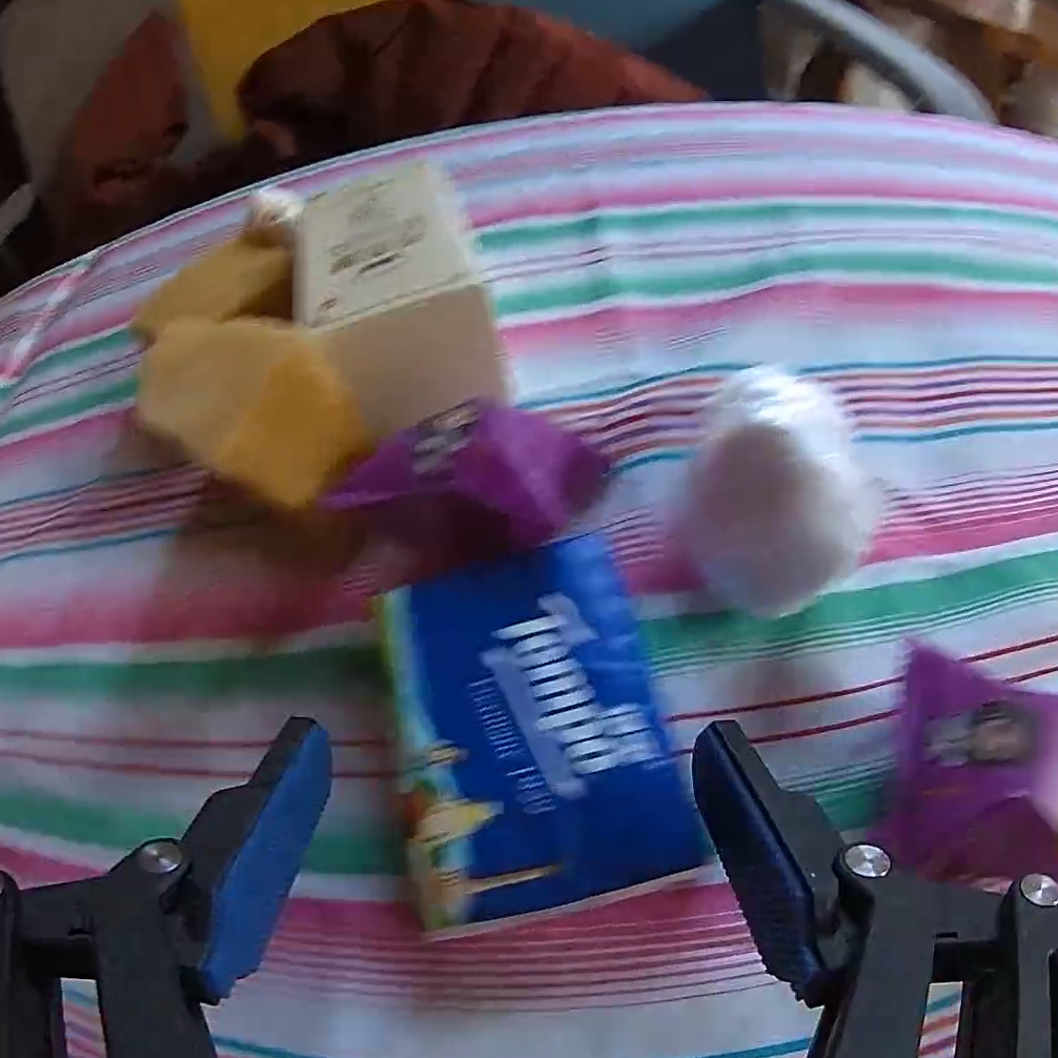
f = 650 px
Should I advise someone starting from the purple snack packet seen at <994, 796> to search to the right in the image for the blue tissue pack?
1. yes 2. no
2. no

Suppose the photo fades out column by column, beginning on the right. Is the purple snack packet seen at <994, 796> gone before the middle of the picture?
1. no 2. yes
2. yes

